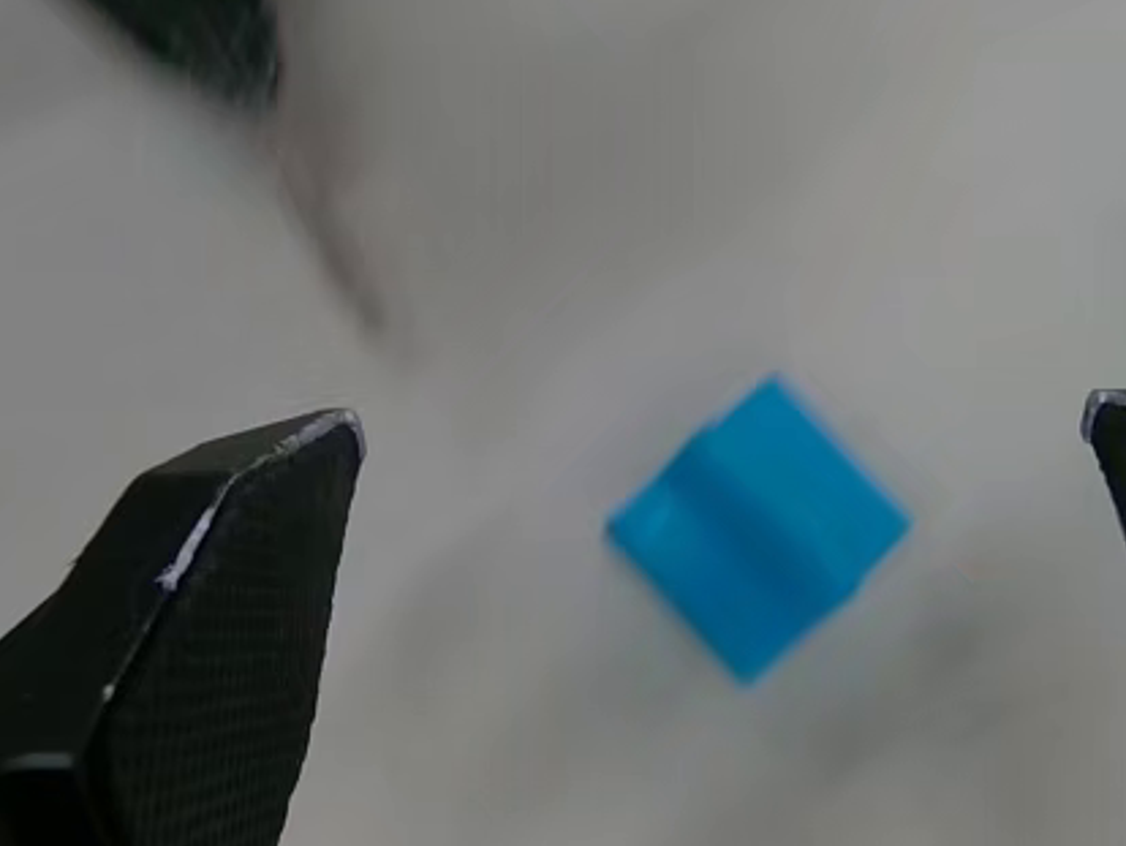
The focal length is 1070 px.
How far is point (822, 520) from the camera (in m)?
0.15
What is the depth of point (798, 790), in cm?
14.6
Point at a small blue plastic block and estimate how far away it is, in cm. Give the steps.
Location: (762, 529)
Edge pixels: (674, 606), (844, 449)
Size in pixels = √((844 - 674)² + (606 - 449)²) = 231 px
Real size ≈ 3.3 cm
Distance from the camera = focal length × real size / size in pixels = 1070 × 3.3 / 231 = 15.3 cm
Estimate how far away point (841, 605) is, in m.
0.14
